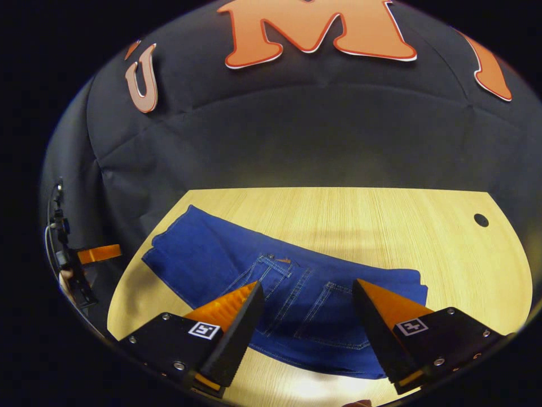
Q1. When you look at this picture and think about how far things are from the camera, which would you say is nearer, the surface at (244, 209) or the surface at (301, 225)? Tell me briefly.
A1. The surface at (301, 225).

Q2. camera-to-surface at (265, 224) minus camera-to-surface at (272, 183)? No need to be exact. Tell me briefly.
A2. -10 cm.

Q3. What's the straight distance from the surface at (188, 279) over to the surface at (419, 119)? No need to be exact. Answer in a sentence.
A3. The distance is about 55 cm.

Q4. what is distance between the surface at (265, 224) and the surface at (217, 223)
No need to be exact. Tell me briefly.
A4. Approximately 12 cm.

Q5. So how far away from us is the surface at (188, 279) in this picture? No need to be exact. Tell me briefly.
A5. Somewhere near 29 cm.

